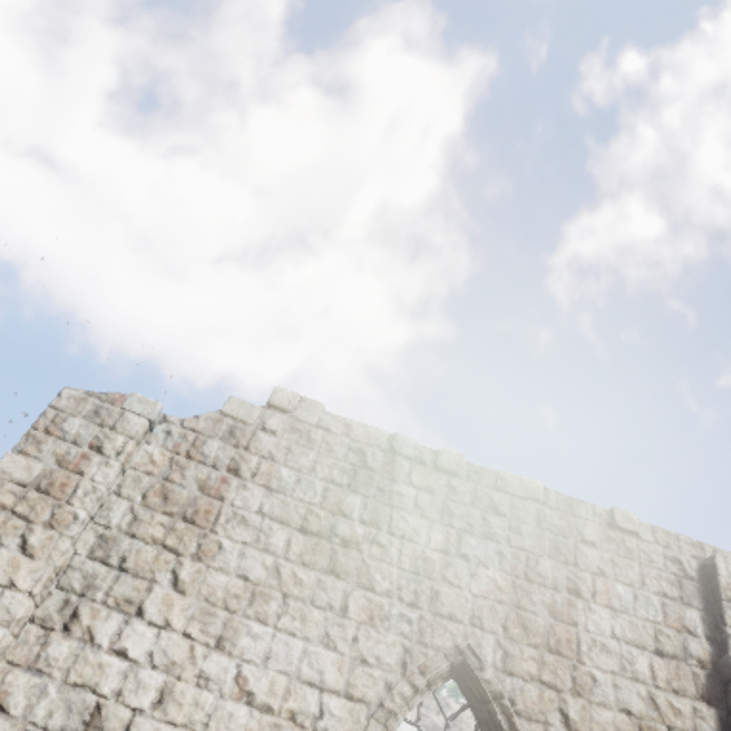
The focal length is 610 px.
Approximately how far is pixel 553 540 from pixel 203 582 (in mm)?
4864

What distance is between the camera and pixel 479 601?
8110 millimetres

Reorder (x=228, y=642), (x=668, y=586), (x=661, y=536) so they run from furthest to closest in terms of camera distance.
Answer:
(x=661, y=536) → (x=668, y=586) → (x=228, y=642)

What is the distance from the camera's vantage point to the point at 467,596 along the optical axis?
8139 millimetres

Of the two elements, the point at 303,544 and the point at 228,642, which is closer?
the point at 228,642

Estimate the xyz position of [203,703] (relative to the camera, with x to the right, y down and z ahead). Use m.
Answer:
(-1.75, 3.74, 6.90)

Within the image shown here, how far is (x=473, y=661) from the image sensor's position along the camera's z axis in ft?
25.1

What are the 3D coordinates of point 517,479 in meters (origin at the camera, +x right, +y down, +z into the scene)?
(2.36, 1.82, 9.39)

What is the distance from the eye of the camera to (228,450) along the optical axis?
29.2ft

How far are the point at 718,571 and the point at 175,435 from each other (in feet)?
26.5

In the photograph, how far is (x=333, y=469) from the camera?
9040mm

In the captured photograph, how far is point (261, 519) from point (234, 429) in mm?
1473

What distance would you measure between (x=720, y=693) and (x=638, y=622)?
1.23 m

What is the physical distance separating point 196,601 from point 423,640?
9.29 feet

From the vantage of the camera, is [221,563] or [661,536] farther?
[661,536]

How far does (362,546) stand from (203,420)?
2.95 metres

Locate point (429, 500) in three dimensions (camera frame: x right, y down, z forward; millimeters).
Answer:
(957, 2038, 8975)

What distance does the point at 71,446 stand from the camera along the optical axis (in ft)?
26.7

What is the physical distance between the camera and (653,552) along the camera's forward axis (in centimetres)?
905

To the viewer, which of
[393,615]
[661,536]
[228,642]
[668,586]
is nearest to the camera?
[228,642]

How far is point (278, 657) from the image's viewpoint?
7.33 meters

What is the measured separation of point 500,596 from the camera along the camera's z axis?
8196 millimetres

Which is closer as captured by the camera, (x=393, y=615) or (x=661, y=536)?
(x=393, y=615)
